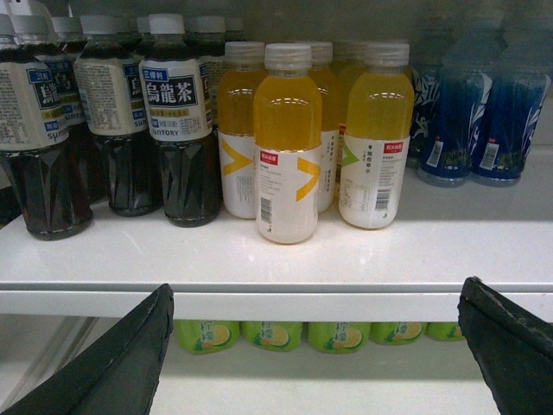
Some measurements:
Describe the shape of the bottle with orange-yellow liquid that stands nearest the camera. Cylindrical with rounded shoulders
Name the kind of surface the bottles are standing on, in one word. Shelf
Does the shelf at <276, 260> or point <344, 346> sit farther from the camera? point <344, 346>
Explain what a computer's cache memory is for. It keeps frequently used data close to the processor so it can be accessed faster.
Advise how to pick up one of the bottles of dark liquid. Grip around its body, keeping it upright
